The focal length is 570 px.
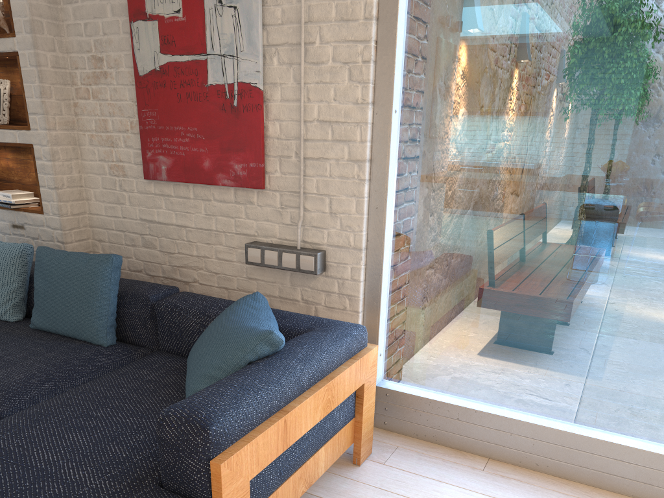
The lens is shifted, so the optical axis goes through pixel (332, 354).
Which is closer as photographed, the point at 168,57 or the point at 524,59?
the point at 524,59

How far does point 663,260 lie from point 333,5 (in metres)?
1.60

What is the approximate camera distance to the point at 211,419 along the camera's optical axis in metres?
1.56

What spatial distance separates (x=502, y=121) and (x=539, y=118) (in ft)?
0.45

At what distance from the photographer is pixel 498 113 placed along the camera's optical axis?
7.12ft

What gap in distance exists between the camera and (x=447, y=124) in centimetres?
227

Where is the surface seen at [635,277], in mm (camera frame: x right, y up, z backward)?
(1144, 291, -2129)

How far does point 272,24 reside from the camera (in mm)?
2379

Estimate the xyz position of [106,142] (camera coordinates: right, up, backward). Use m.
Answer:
(-1.20, 1.13, -3.02)

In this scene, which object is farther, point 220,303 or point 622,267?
point 220,303

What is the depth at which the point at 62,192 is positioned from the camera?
10.2 ft

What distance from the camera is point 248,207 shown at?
2.73 meters

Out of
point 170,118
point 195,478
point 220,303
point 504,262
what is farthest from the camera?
point 170,118

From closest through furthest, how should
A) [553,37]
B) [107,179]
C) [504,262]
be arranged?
[553,37], [504,262], [107,179]

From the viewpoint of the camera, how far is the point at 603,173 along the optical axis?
2.07 m

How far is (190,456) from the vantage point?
155 cm

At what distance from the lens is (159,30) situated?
2.61 m

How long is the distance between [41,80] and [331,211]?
1686 mm

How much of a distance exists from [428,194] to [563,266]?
24.5 inches

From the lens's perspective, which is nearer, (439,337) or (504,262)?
(504,262)

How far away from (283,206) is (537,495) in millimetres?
1689

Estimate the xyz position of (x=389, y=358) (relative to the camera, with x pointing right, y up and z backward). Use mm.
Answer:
(278, -19, -2738)

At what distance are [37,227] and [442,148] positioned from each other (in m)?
2.34
